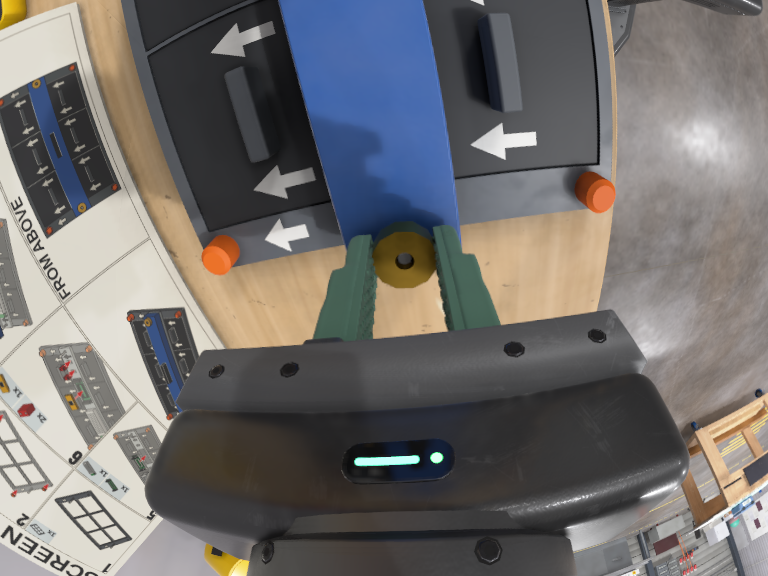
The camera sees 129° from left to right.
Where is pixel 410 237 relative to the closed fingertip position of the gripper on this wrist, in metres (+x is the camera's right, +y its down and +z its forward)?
(0.002, -0.003, -0.018)

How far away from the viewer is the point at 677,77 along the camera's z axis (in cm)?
71.2

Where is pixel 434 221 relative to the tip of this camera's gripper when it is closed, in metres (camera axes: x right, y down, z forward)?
(0.014, -0.013, -0.003)

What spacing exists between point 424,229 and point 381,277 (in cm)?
2.9

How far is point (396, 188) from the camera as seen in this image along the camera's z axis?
0.15m

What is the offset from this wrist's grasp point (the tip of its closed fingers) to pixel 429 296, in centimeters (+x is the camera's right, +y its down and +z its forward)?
(2.5, 2.5, 9.6)

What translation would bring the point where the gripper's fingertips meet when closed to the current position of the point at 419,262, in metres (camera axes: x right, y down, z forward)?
(0.006, 0.008, -0.011)

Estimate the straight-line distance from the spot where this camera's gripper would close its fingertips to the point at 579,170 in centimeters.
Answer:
12.4

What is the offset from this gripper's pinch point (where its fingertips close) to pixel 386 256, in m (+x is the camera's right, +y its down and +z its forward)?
(-0.009, 0.005, -0.012)

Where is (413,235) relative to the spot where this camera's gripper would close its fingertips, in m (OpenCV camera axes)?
(0.003, -0.003, -0.019)

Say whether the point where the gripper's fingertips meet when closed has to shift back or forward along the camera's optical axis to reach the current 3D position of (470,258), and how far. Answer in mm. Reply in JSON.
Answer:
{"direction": "back", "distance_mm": 37}

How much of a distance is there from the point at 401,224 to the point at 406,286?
2.9 cm

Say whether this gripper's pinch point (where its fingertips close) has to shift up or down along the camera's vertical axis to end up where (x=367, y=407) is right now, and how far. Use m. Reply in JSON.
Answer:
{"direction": "down", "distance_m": 0.043}

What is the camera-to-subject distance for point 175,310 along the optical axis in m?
0.25

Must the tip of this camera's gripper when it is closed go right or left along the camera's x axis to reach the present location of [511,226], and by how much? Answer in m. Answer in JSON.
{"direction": "right", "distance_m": 0.079}

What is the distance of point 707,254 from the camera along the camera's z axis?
1097 mm

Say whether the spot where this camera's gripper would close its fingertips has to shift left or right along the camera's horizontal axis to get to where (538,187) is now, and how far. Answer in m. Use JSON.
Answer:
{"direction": "right", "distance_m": 0.084}

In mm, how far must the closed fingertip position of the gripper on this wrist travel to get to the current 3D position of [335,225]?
62

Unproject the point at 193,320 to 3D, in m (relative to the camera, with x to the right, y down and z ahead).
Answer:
(-0.164, 0.028, 0.262)

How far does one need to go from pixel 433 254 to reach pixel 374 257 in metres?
0.03
